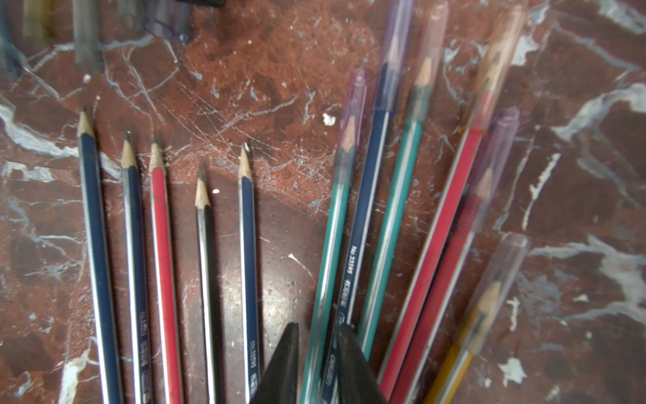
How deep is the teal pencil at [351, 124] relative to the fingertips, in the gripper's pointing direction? 0.04 m
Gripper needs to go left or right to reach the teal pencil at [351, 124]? Right
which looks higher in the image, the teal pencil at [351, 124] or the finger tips The teal pencil at [351, 124]
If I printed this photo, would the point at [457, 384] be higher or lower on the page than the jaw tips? Lower
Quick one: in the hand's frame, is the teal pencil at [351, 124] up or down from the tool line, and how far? Up: 0.07 m
